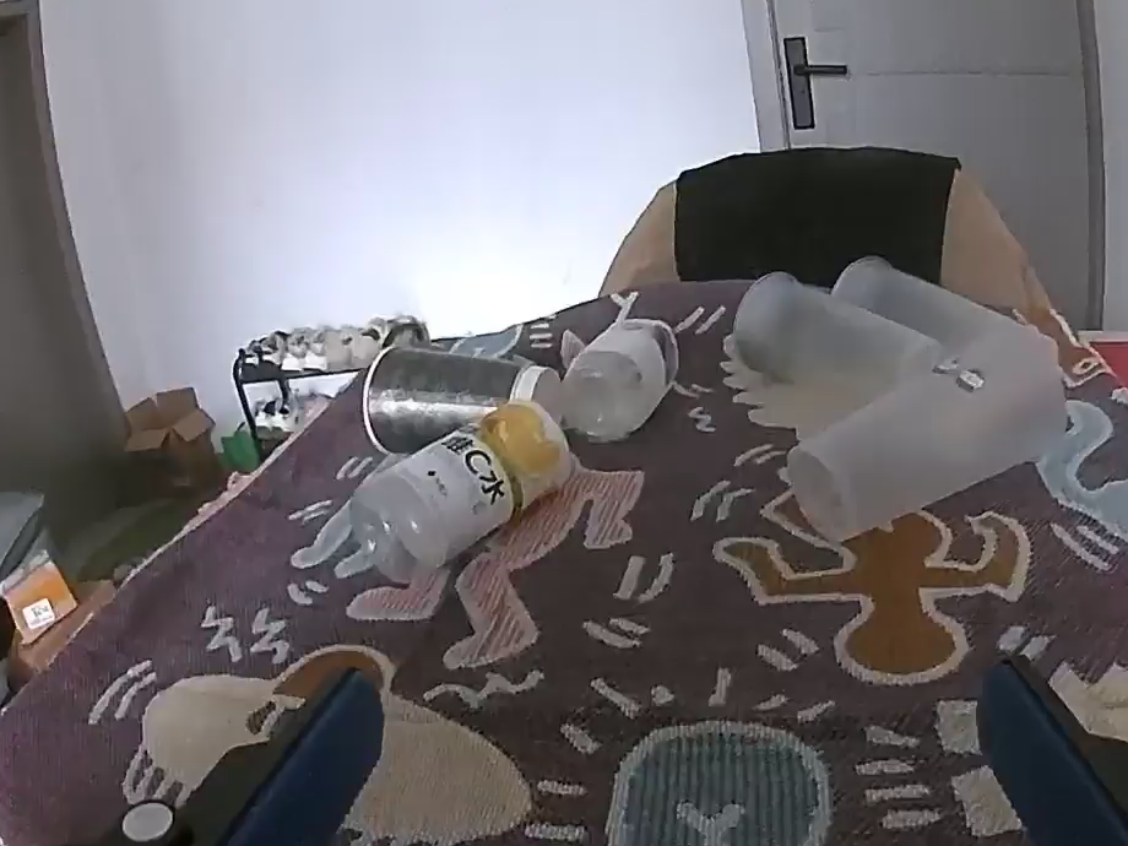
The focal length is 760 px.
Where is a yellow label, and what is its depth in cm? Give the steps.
Pixel: (526, 448)
Edge pixels: (504, 405), (549, 490)
Size in the image = sqrt((549 - 504)**2 + (490 - 405)**2) = 96 px
Real size ~ 5.9 cm
Distance from the camera = focal length * real size / size in the image = 760 * 5.9 / 96 = 46.7 cm
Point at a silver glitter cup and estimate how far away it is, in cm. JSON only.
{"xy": [444, 391], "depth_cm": 52.6}
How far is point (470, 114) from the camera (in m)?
1.869
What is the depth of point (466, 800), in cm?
26.1
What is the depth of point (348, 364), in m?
1.993
